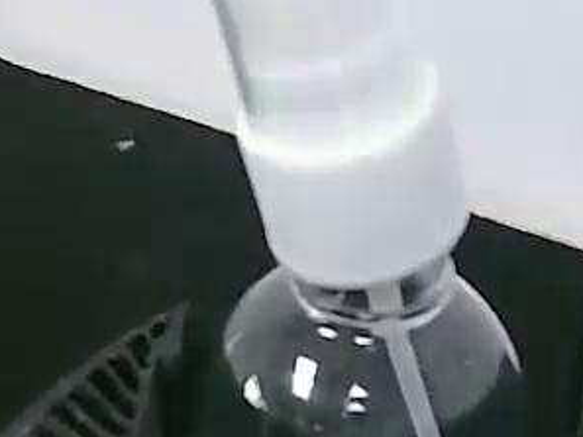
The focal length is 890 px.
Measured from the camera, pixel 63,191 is 12.2 inches away.
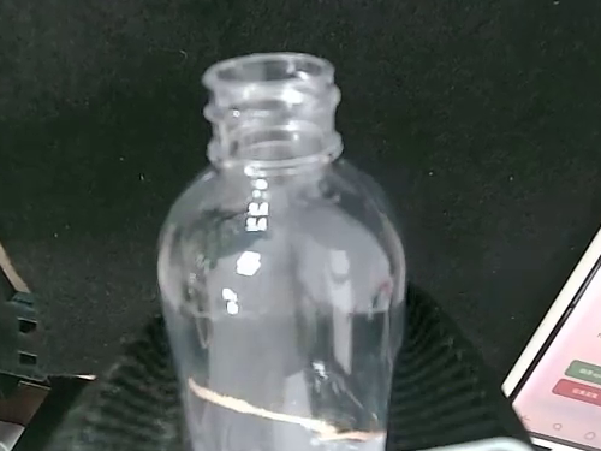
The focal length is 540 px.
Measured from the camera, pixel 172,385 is 4.2 inches away.
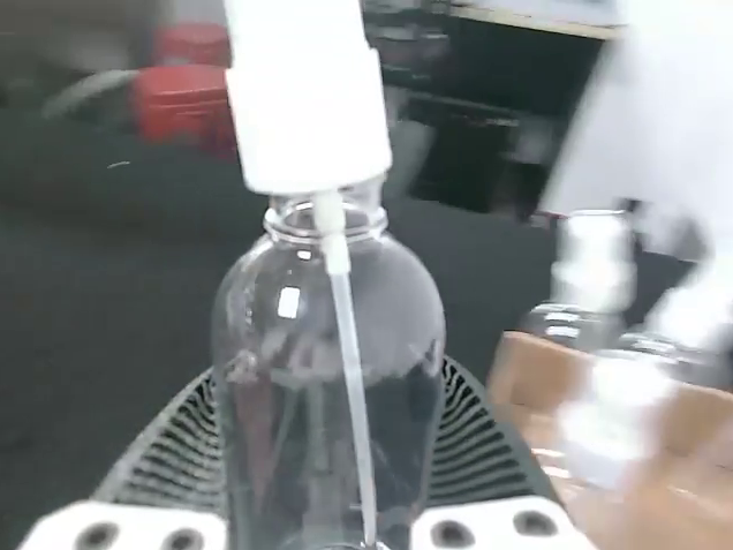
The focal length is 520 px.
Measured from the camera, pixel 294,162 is 3.1 inches away.
